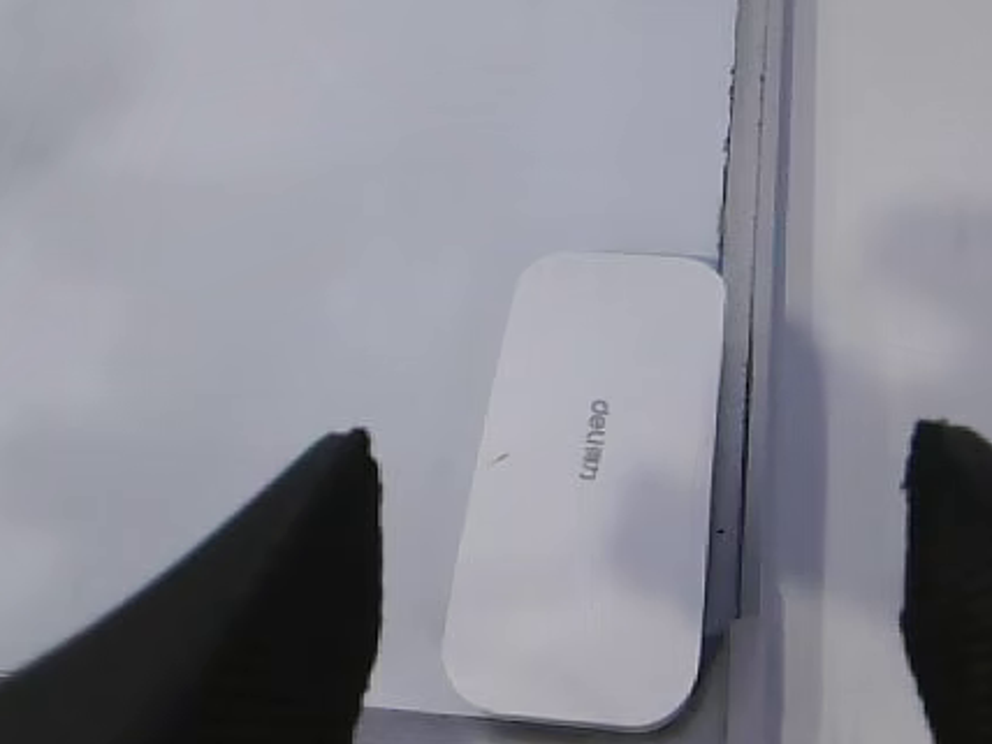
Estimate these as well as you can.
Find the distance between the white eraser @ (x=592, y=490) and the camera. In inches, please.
Roughly 11.5 inches.

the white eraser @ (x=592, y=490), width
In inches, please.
2.4 inches

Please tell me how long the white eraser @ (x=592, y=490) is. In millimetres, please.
Roughly 132 millimetres.

